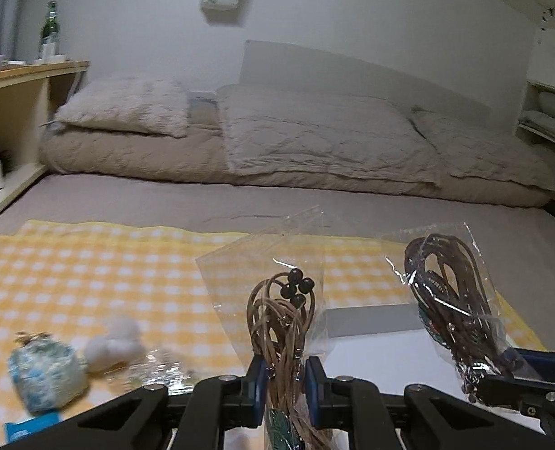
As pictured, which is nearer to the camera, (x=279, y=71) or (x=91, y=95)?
(x=91, y=95)

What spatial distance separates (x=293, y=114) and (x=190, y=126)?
0.308m

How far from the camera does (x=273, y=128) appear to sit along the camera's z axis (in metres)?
0.941

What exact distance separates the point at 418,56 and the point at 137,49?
3.589 feet

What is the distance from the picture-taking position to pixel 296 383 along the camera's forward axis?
124 millimetres

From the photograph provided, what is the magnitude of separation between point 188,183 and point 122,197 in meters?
0.193

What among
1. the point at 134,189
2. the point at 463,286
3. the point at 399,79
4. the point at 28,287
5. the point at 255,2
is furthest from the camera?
the point at 399,79

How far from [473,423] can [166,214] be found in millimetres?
688

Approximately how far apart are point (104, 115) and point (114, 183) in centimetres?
19.4

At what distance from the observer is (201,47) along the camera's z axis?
107.7cm

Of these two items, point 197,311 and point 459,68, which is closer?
point 197,311

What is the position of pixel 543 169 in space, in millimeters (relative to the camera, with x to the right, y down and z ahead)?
(1180, -318, 1166)

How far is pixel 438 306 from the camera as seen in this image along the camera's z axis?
0.173 metres

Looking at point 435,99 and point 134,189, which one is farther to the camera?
point 435,99

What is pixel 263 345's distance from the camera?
133mm

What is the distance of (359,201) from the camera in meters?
0.915

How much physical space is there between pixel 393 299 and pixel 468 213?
0.663 m

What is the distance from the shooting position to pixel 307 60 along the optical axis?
3.837ft

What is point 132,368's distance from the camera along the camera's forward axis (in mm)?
303

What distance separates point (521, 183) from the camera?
3.753ft

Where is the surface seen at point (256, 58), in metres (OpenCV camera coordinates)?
(-0.078, -0.619, 1.135)

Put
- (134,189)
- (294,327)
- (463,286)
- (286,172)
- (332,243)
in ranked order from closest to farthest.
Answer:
(294,327), (463,286), (332,243), (134,189), (286,172)

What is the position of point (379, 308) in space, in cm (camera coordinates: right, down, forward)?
(13.8, 11.0, 43.2)
